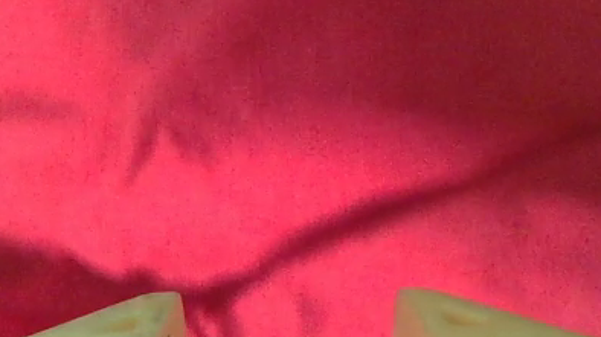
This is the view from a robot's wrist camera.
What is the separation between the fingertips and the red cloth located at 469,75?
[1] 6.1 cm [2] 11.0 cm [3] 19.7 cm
1
